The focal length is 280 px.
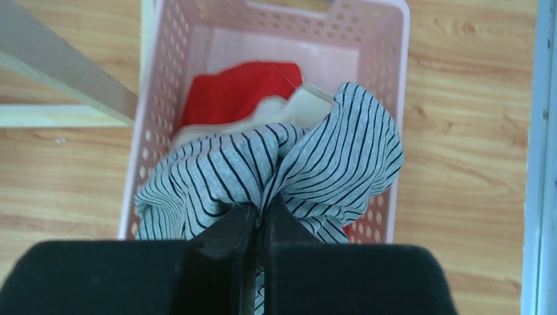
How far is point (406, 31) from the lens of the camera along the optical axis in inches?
9.35

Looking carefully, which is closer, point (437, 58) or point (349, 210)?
point (349, 210)

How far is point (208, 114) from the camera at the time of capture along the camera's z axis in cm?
28.2

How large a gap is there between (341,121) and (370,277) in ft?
0.431

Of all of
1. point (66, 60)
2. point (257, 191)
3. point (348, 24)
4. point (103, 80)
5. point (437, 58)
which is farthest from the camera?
point (437, 58)

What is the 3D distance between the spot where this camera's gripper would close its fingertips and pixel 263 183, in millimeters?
29

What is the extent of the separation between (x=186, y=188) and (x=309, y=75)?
0.220 meters

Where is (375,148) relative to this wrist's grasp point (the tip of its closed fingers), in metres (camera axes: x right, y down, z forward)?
(0.063, -0.024, 0.012)

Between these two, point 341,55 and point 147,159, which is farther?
point 341,55

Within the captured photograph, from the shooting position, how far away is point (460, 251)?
1.036 ft

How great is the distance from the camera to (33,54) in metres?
0.123

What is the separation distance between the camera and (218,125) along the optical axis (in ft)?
0.919

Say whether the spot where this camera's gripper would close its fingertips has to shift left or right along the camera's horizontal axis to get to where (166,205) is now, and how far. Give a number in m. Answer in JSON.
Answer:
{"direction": "left", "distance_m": 0.056}

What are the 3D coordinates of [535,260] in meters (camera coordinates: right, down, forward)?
(0.324, 0.131, 0.350)

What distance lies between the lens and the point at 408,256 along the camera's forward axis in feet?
0.107

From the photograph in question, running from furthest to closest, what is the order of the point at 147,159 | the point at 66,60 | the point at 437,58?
the point at 437,58 > the point at 147,159 > the point at 66,60

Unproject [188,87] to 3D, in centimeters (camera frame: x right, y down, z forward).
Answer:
(-9.1, -7.1, 29.5)

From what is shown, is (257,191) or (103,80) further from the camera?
(103,80)

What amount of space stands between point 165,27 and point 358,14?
0.561 feet

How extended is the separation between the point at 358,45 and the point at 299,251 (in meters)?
0.316

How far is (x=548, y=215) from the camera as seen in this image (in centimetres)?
36.2

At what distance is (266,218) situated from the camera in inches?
3.90

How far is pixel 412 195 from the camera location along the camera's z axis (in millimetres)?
315

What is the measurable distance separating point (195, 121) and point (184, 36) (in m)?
0.084

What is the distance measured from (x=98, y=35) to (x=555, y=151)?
22.62 inches

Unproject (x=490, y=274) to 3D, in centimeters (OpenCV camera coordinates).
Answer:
(24.4, 13.5, 31.8)

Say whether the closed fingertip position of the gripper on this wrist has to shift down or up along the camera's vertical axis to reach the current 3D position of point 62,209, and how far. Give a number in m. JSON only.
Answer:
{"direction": "down", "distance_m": 0.034}
